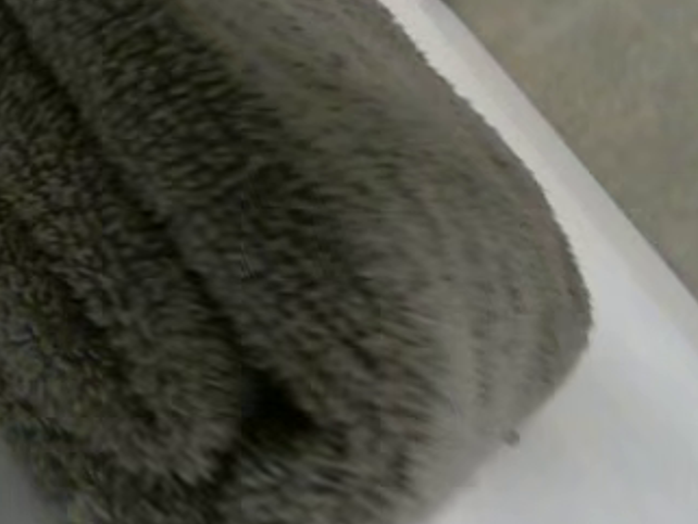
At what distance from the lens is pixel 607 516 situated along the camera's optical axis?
0.27 m

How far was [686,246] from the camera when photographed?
73.5 centimetres

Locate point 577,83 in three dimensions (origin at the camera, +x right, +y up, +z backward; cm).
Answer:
(20.9, 16.6, -82.3)

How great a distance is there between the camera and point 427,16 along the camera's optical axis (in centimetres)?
75.9

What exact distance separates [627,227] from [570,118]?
145 millimetres

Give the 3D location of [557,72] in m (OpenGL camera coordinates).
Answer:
(0.194, 0.179, -0.836)

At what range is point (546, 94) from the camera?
0.84m

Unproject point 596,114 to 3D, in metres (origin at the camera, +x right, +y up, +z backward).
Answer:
(0.221, 0.134, -0.805)

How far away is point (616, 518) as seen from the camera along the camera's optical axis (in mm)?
277

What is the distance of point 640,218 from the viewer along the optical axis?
0.76 m

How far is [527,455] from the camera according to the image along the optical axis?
26.0 centimetres

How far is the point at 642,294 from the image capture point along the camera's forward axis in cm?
55.3

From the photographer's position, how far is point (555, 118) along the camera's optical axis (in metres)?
0.83

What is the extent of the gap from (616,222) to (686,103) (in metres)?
0.14
